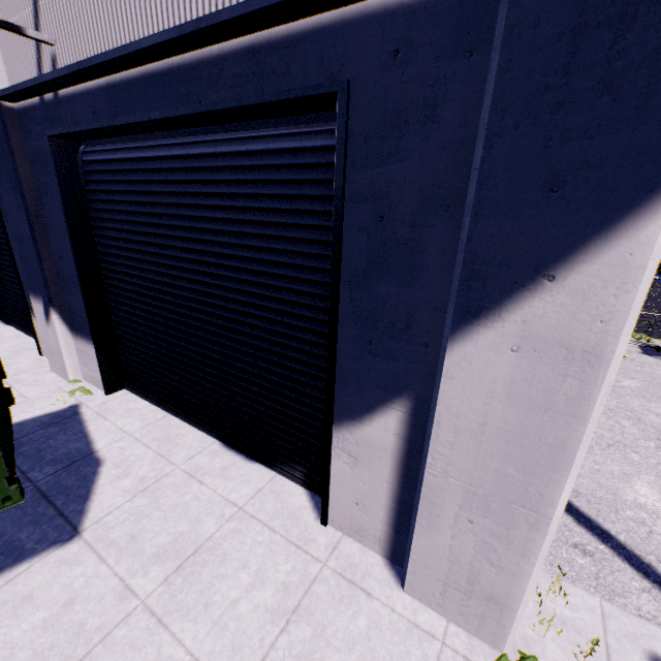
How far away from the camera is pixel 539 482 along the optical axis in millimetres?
2297

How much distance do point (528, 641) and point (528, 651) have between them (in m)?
0.08

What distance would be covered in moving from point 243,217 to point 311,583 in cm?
393

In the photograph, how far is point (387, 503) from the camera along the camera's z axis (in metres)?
3.38

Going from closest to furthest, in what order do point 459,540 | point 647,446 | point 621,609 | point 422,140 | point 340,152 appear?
1. point 422,140
2. point 340,152
3. point 459,540
4. point 621,609
5. point 647,446

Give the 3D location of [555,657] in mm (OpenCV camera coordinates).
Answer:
(1950, 2838, 2869)

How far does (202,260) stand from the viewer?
4281 millimetres

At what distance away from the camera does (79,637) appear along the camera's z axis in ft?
9.39

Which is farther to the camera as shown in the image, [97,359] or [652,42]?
[97,359]

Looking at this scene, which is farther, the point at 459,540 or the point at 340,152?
the point at 459,540

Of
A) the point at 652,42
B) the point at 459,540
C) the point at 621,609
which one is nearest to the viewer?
the point at 652,42

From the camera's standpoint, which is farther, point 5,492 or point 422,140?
point 5,492

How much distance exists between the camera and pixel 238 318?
4.23m

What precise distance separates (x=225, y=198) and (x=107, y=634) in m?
4.32

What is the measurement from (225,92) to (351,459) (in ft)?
12.3

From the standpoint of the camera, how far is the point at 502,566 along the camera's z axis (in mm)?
2635

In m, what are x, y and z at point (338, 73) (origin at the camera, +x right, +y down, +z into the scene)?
(0.06, -1.90, 2.45)

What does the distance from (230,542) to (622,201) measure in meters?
4.49

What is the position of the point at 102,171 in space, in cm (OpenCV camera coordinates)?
(-339, -236, 492)

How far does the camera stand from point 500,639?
2846 mm

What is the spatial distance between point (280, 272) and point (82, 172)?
162 inches

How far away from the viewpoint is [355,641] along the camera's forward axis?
9.56 feet

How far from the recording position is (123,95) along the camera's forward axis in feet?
12.4
